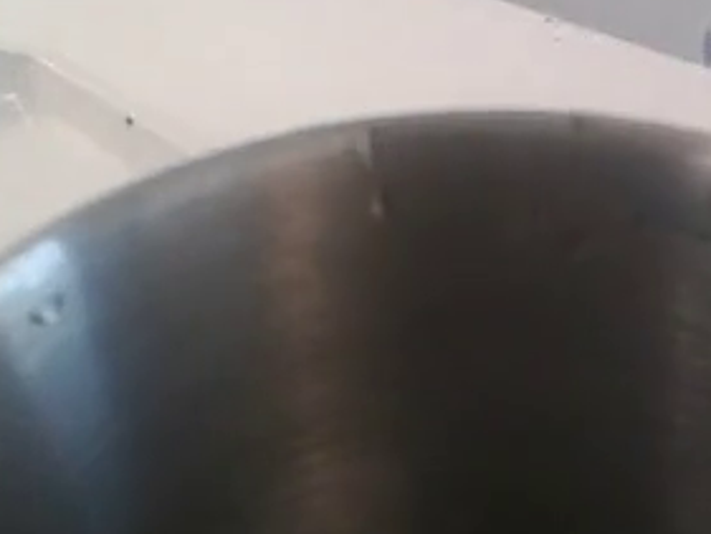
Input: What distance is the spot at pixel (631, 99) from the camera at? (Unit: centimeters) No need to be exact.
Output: Approximately 41 centimeters.
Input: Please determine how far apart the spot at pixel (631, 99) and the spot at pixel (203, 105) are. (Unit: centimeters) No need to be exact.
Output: Approximately 14 centimeters.
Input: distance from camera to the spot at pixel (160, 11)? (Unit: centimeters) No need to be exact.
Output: Approximately 48 centimeters.
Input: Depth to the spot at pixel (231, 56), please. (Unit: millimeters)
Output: Approximately 448 millimeters.
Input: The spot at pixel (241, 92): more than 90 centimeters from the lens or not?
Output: No.
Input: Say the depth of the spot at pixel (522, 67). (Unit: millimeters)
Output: Approximately 428 millimeters.
